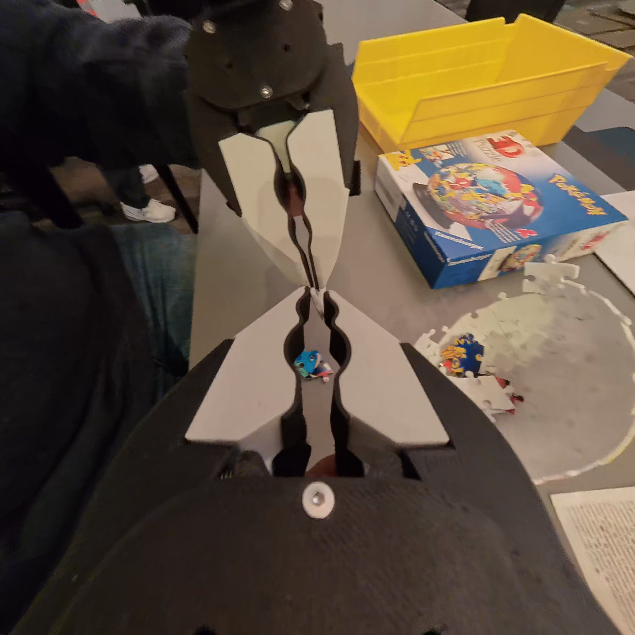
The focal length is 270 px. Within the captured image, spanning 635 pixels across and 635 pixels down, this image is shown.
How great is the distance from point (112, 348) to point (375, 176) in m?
0.381

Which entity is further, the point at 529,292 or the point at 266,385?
the point at 529,292

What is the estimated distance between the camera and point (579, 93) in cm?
35.2

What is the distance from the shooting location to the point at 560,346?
7.80 inches

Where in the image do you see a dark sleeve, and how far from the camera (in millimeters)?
(86, 82), 223 millimeters

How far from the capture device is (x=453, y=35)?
429mm

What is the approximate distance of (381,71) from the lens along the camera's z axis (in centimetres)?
44.2

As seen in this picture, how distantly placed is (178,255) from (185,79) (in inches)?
7.86

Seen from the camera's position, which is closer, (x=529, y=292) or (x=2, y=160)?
(x=529, y=292)

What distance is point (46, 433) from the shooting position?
0.200 meters

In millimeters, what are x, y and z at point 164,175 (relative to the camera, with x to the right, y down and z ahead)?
(-404, -376, 706)

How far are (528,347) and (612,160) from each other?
40.2 centimetres

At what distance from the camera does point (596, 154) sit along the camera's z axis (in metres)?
0.399

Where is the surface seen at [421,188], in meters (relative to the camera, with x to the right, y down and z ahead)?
(0.120, -0.149, 0.307)

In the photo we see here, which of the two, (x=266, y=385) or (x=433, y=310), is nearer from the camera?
(x=266, y=385)

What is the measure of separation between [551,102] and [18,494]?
0.681 m

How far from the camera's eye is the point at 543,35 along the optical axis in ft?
1.335

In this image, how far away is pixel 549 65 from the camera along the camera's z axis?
1.339 ft
